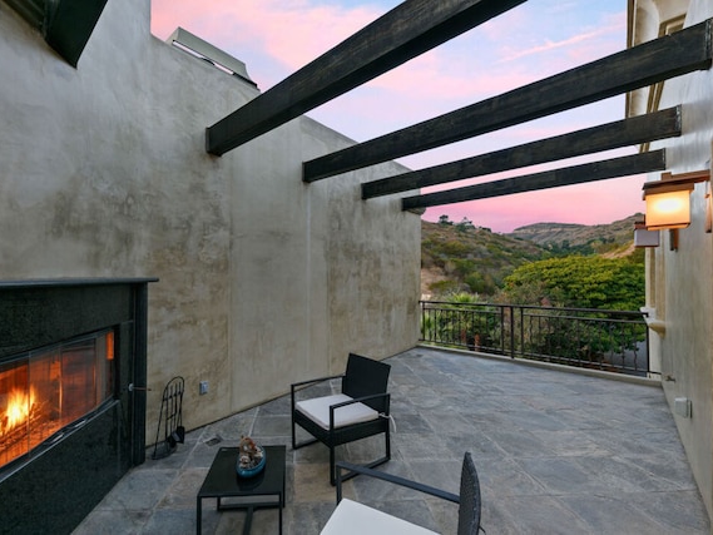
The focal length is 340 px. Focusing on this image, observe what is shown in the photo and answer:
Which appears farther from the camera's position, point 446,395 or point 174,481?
point 446,395

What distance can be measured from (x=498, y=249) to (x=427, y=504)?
18846 millimetres

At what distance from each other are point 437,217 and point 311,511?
21.3 m

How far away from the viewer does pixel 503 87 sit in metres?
5.28

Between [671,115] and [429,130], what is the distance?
216 centimetres

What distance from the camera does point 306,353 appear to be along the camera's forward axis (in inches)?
185

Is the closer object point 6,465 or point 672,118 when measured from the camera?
point 6,465

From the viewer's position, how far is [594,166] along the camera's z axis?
156 inches

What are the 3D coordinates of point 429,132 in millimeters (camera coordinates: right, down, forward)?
(744, -1367, 3403)

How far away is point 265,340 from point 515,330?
6346 mm

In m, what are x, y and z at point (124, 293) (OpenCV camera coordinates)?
(-1.74, 0.20, 2.66)

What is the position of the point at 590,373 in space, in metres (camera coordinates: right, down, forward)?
(3.46, 1.57, 4.84)

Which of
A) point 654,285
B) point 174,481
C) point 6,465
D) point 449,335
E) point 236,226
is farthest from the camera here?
point 449,335

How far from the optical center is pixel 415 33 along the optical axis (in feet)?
6.42

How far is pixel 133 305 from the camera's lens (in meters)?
2.77

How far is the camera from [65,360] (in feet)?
6.92

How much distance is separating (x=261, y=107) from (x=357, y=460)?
3.10 metres

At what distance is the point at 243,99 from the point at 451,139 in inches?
94.2

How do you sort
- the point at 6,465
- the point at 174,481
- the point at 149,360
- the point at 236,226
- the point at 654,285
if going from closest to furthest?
the point at 6,465, the point at 174,481, the point at 149,360, the point at 236,226, the point at 654,285

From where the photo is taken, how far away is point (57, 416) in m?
2.04

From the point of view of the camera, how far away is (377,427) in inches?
107

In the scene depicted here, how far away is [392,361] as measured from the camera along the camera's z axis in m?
6.03

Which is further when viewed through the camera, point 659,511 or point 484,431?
point 484,431
